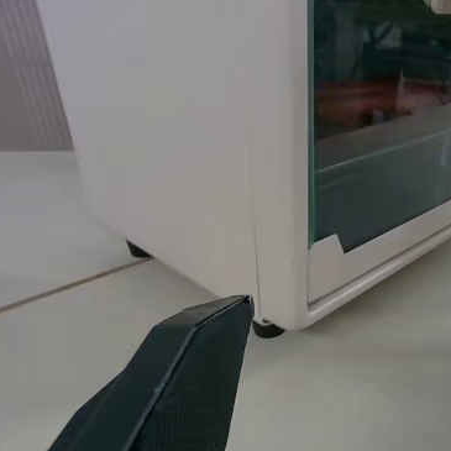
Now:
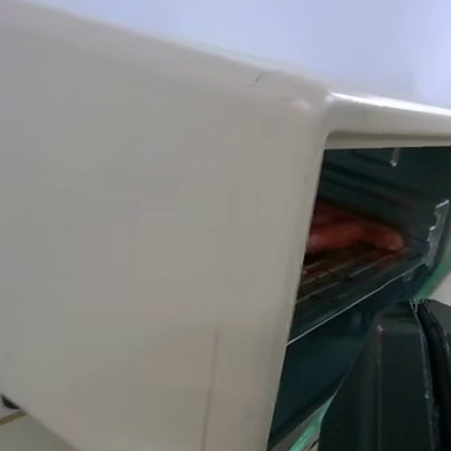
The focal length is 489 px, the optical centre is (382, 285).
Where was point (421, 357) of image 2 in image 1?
on the gripper
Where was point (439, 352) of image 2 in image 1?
on the gripper
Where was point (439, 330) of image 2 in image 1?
on the gripper
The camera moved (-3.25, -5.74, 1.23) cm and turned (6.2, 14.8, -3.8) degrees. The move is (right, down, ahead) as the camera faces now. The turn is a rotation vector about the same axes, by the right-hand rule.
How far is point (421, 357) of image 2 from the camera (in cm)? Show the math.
Match in image 1: it moves with the camera, so can't triangulate
Estimated depth ≈ 7.2 cm
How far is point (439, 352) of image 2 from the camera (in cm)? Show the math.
Match in image 1: it moves with the camera, so can't triangulate
Estimated depth ≈ 7.4 cm
